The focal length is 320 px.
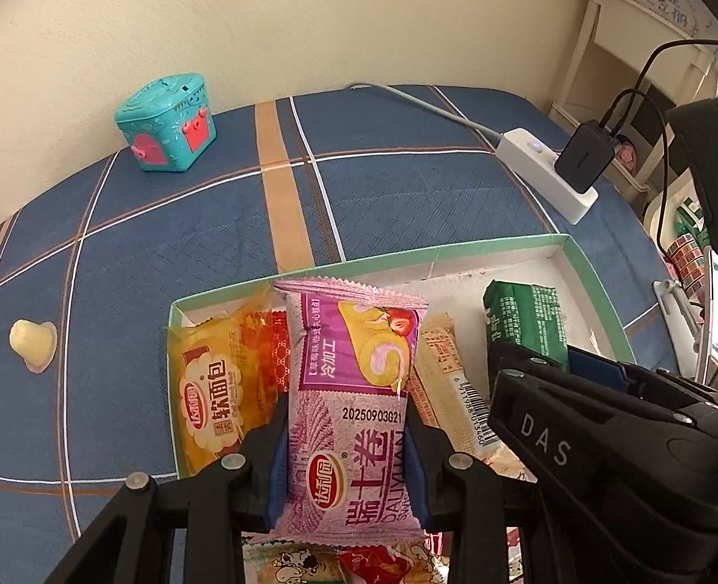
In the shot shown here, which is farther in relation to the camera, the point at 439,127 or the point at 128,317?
the point at 439,127

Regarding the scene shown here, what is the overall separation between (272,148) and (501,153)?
0.772 ft

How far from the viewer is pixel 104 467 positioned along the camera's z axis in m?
0.137

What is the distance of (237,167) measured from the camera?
267 mm

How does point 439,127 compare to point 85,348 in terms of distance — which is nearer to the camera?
point 85,348

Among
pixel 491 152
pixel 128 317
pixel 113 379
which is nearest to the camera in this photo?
pixel 113 379

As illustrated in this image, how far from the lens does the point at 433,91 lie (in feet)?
1.228

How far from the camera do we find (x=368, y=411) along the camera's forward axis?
0.092m

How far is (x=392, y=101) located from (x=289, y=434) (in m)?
0.385

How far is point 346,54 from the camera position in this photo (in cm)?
32.3

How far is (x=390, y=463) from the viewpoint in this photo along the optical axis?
0.290 feet

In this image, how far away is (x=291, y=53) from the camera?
30.2 centimetres

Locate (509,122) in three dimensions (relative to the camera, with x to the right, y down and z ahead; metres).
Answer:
(0.203, -0.231, 0.356)

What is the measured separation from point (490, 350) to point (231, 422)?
0.130 m

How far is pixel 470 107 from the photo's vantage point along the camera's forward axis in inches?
14.23

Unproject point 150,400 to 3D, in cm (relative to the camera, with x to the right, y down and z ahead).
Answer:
(-13.2, 6.7, 16.4)

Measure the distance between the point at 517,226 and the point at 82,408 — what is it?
37.7 centimetres

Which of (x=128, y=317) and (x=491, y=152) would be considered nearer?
(x=128, y=317)

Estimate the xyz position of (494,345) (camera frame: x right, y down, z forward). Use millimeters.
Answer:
(70, 26, 154)

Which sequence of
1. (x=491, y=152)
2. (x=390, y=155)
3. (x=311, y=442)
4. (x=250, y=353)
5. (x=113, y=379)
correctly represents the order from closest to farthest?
1. (x=311, y=442)
2. (x=250, y=353)
3. (x=113, y=379)
4. (x=390, y=155)
5. (x=491, y=152)

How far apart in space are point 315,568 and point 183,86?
1.212 feet

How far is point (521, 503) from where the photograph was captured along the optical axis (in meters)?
0.060

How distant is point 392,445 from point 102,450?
197mm
